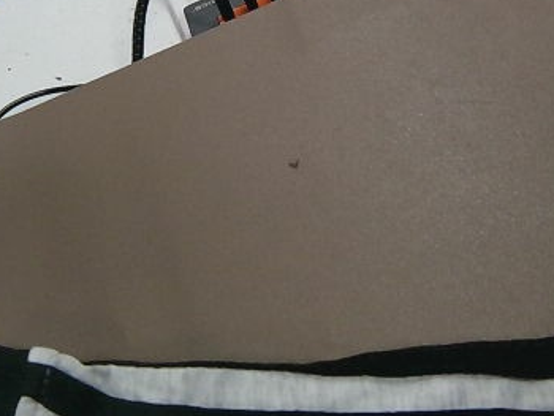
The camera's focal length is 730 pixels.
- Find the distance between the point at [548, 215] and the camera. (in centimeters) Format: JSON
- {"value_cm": 23.5}
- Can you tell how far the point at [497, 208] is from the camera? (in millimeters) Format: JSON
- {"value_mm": 240}
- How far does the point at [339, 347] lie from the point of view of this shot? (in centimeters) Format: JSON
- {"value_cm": 23.1}
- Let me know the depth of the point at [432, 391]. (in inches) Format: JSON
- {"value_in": 8.5}
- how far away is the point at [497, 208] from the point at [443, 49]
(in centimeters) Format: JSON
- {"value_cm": 6.8}
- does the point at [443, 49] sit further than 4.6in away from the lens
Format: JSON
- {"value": true}
